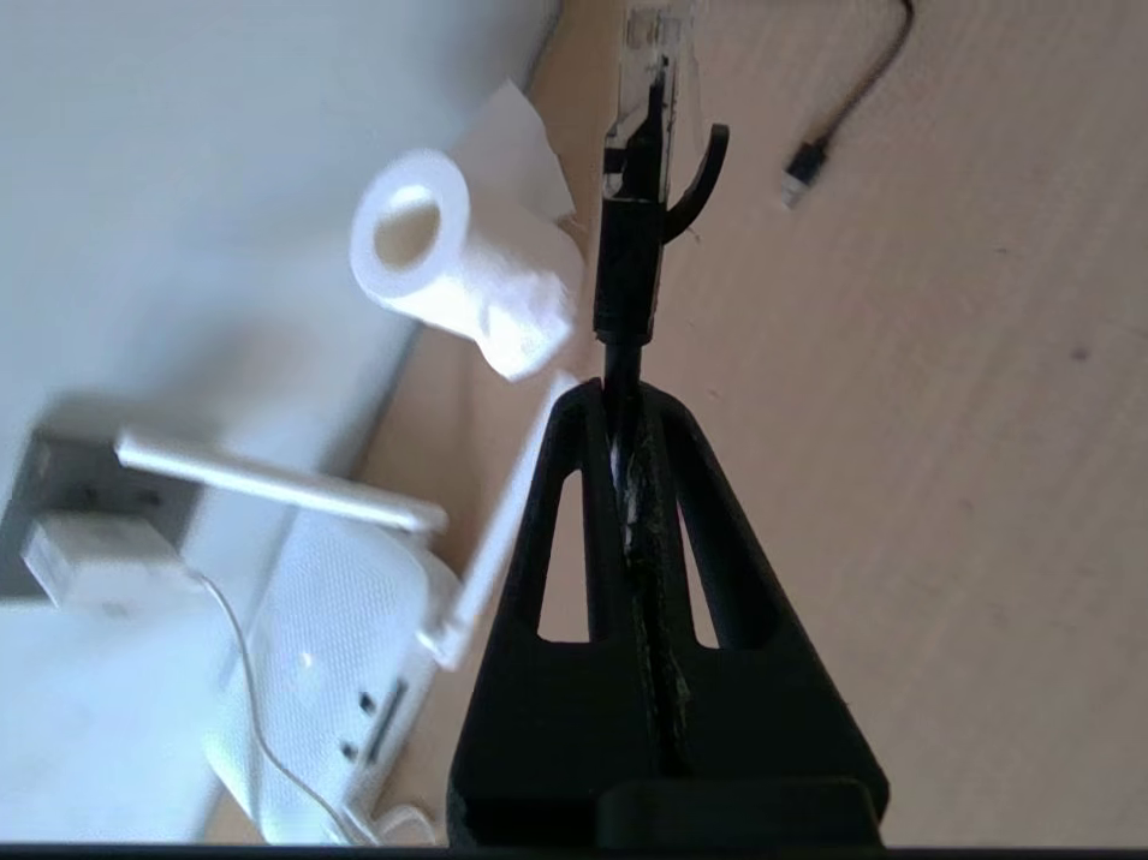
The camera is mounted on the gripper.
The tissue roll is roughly 7 centimetres across.
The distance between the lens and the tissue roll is 35 centimetres.
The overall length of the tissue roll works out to 12 centimetres.
